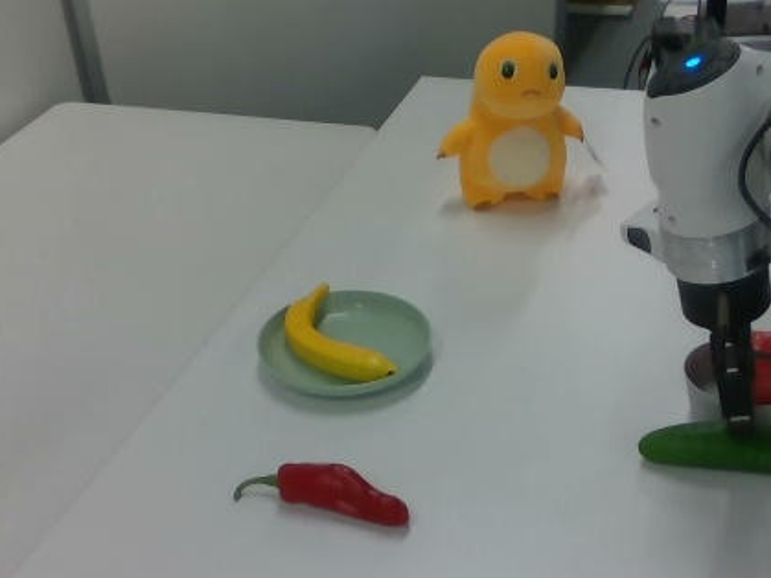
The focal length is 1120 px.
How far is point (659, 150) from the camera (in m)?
0.865
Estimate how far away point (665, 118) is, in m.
0.844
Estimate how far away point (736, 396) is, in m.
0.964
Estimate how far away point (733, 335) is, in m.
0.958
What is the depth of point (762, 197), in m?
0.891
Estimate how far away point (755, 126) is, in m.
0.849
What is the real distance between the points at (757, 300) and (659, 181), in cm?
14.3
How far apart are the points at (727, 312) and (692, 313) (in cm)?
3.2
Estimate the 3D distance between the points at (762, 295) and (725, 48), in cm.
21.6
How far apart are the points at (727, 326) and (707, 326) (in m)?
0.017
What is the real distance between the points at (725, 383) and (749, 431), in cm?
8.3
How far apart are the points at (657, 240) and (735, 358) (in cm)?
12.2
